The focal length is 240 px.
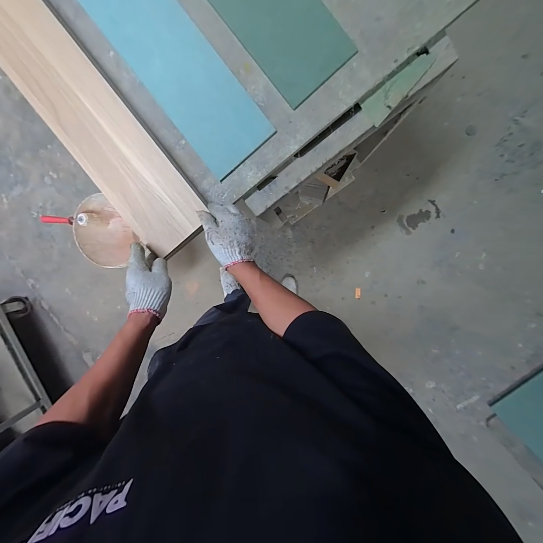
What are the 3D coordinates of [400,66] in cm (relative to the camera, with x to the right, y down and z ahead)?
(24.7, -39.4, 45.8)

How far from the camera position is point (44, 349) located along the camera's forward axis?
1.402 meters

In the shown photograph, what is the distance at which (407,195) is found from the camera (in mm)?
1165

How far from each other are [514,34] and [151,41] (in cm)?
151.3

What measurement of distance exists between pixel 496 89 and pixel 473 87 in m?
0.260

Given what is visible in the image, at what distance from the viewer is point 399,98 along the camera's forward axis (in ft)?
1.511

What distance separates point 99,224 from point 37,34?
0.682m

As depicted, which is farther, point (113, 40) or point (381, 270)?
point (381, 270)

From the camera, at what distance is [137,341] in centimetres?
38.2

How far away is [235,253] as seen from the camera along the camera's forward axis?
440 mm

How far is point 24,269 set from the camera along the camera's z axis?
140.0cm

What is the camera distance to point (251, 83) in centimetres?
48.3

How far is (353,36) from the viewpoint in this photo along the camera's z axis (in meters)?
0.450

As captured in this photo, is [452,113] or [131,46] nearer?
[131,46]

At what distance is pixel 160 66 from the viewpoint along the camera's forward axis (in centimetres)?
49.3

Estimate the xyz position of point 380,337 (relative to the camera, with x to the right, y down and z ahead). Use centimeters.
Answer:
(60.8, 37.0, 133.1)

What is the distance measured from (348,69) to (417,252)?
992 millimetres

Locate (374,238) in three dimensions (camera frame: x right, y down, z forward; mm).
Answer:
(513, -166, 1193)

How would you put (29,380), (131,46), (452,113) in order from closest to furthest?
1. (131,46)
2. (452,113)
3. (29,380)

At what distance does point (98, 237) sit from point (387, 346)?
154.6 centimetres

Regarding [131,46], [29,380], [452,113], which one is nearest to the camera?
[131,46]

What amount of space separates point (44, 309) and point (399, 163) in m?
2.158

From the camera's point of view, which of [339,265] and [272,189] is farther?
[339,265]
